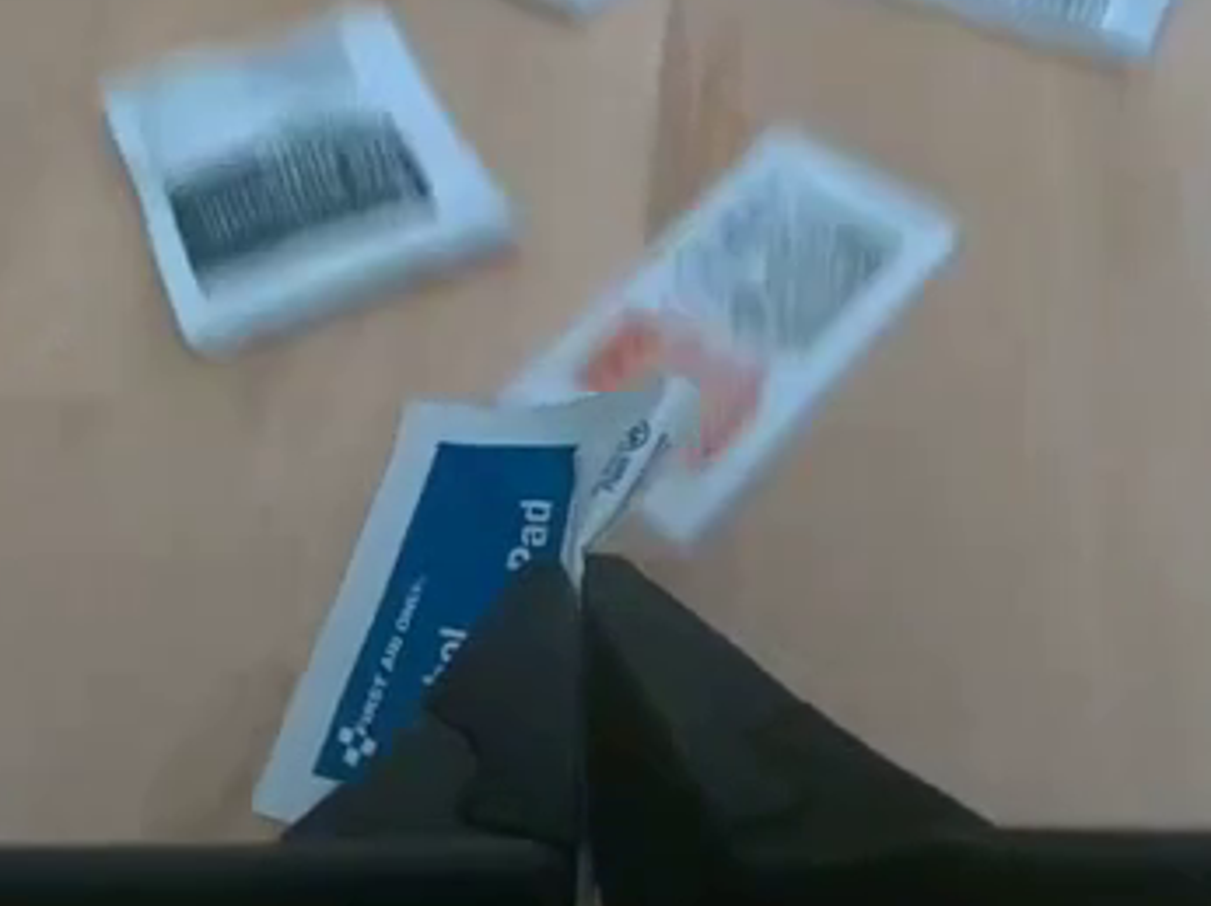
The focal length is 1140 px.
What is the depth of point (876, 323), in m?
0.150
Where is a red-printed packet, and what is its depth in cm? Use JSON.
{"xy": [761, 302], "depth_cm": 15.3}
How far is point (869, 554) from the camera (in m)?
0.132
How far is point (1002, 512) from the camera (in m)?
0.134
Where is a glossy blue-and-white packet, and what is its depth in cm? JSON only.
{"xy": [421, 617], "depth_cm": 13.1}
